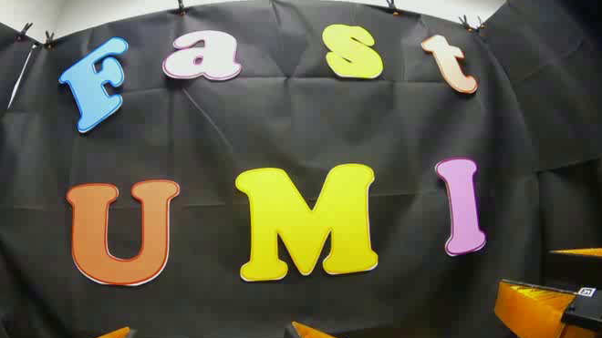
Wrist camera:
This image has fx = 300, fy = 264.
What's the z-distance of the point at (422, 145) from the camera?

approx. 0.607 m

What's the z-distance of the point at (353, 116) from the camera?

approx. 0.560 m

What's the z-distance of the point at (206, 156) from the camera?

approx. 0.458 m

